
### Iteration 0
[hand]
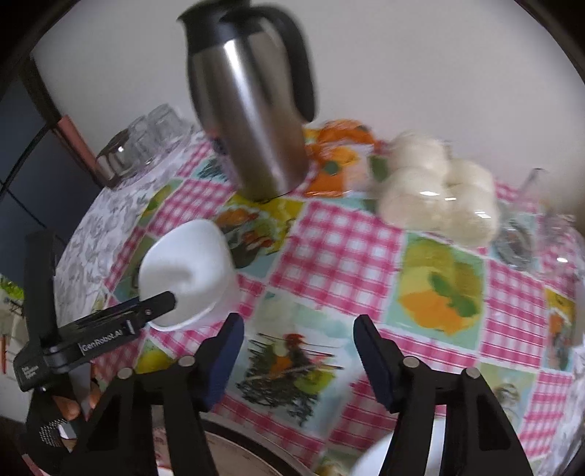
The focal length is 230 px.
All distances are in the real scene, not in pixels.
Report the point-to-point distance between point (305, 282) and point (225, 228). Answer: 5.2 inches.
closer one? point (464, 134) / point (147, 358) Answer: Point (147, 358).
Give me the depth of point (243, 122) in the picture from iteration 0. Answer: 7.9 inches.
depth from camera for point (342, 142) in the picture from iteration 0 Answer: 10.9 inches.

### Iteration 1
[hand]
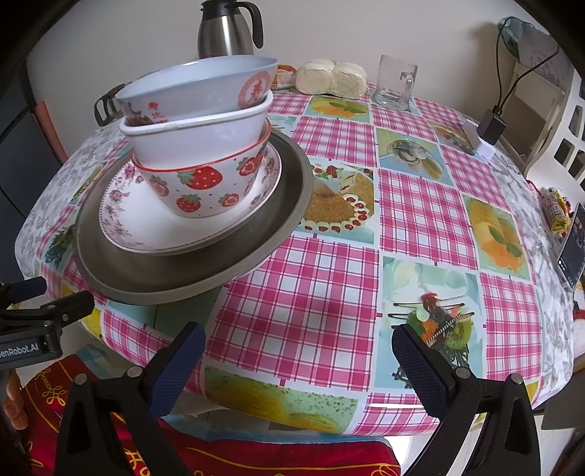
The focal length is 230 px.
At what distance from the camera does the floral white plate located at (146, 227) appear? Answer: 6.4 inches.
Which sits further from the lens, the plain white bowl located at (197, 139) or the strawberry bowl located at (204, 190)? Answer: The strawberry bowl.
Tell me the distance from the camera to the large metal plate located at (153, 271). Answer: 6.0 inches.
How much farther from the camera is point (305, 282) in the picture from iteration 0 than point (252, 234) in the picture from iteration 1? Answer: 3.0 inches.
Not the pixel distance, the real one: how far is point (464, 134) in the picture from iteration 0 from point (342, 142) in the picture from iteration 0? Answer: 8.6 inches.
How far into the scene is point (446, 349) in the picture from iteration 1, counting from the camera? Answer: 5.8 inches.
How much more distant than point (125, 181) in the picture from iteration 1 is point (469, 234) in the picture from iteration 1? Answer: 1.1 inches.
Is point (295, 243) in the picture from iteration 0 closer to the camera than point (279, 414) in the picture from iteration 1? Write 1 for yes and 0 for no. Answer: 0
